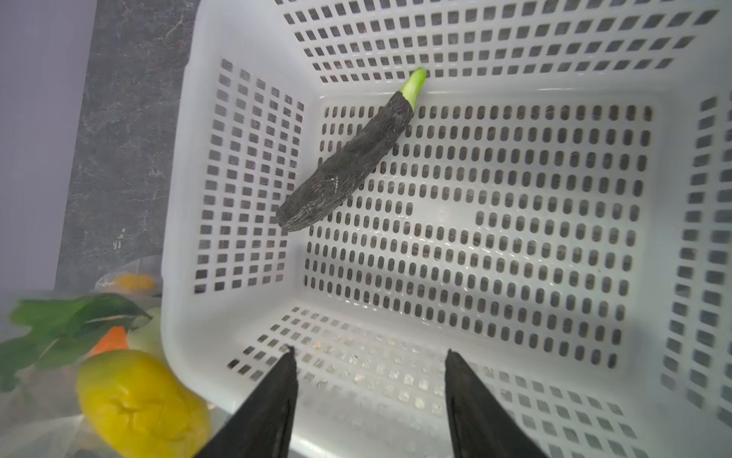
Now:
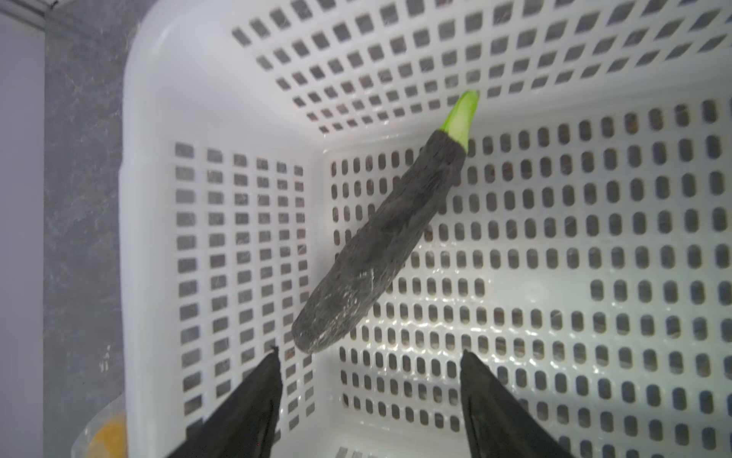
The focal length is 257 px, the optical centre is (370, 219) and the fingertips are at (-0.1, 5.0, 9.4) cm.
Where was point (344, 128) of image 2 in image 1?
[338, 80]
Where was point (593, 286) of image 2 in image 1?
[477, 215]
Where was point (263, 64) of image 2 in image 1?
[288, 19]
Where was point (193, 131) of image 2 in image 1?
[236, 52]
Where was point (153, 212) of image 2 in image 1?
[202, 98]
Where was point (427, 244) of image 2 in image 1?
[380, 175]
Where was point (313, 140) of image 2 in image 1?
[314, 85]
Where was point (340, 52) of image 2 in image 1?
[339, 22]
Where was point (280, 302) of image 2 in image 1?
[271, 193]
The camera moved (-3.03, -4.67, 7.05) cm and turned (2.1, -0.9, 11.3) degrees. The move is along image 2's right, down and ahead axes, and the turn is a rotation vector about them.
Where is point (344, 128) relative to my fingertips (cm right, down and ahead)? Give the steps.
In image 1: (338, 80)
Lens distortion: small, but non-square pixels can throw off triangulation
Depth ≈ 17.3 cm
Right of the camera ≈ -1.7 cm
Down from the camera ≈ -5.8 cm
From the fingertips = (right, down, depth) − fingertips = (-1.7, -5.8, 17.3) − (-0.1, 5.0, 9.4) = (-1.6, -10.8, 7.9) cm
Would the fingertips close on that exact spot? no
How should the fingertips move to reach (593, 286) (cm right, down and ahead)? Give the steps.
In image 1: (477, 215)
Lens distortion: small
Corrected for the turn = (477, 215) rotated by (-2.1, 0.9, -11.3) degrees = (480, 203)
Disparity in x = 480 − 593 = -113 px
Pixels from centre = 480 − 370 = 110 px
Depth = (focal length × move right − pixels from centre × move ahead) ÷ disparity = (257 × (-3.03) − 110 × 7.05) ÷ (-113) = (-778.71 − 775.5) ÷ (-113) = -1554.21 ÷ (-113) = 13.8 cm
Right of the camera ≈ 12.0 cm
Down from the camera ≈ 3.4 cm
From the fingertips = (right, down, depth) − fingertips = (12.0, 3.4, 13.8) − (-0.1, 5.0, 9.4) = (12.1, -1.6, 4.4) cm
Would the fingertips close on that exact spot? no
